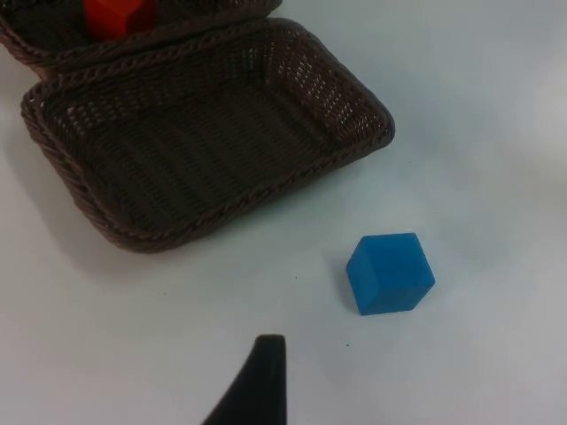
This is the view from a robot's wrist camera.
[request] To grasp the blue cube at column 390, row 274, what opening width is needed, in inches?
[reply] Probably around 2.8 in.
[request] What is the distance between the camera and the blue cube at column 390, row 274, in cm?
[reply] 42.8 cm from the camera.
